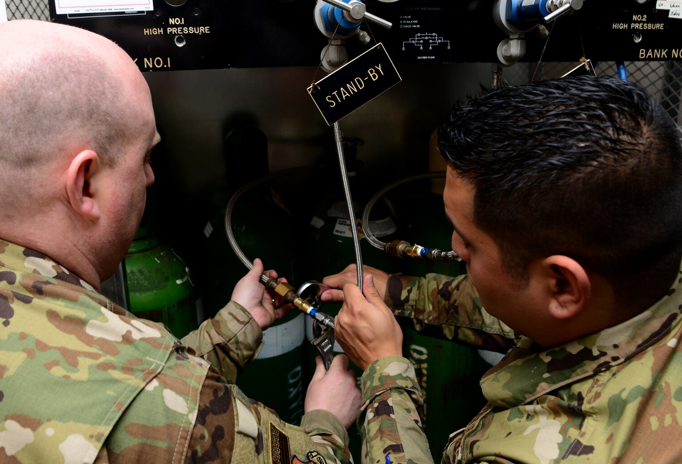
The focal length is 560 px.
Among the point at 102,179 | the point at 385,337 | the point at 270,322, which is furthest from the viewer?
the point at 270,322

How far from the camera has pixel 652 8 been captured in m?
1.00

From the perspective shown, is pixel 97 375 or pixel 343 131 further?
pixel 343 131

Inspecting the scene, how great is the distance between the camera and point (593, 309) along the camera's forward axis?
0.67m

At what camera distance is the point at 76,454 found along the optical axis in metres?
0.54

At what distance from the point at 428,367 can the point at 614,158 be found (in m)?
0.84

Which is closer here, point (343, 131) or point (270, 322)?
point (270, 322)

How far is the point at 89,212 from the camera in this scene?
0.68 m

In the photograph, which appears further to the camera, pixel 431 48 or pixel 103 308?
pixel 431 48

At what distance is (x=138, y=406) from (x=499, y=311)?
0.46m

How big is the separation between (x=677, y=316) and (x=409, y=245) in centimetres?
54

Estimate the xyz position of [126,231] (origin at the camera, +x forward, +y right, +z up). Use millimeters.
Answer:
(741, -285, 0)

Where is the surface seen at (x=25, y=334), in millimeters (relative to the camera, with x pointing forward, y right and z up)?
(584, -333, -108)

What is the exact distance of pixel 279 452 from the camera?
681 millimetres

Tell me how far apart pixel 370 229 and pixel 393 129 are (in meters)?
0.39

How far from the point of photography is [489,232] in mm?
694

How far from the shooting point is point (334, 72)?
89 cm

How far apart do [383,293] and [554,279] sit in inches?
20.2

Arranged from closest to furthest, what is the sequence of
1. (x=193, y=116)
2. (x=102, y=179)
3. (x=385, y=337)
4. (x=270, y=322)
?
1. (x=102, y=179)
2. (x=385, y=337)
3. (x=270, y=322)
4. (x=193, y=116)

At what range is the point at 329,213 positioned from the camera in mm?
1318

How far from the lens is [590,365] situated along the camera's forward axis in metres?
0.68

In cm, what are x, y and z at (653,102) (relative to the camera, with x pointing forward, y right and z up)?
(66, 36, 15)

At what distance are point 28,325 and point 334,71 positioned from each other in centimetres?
57
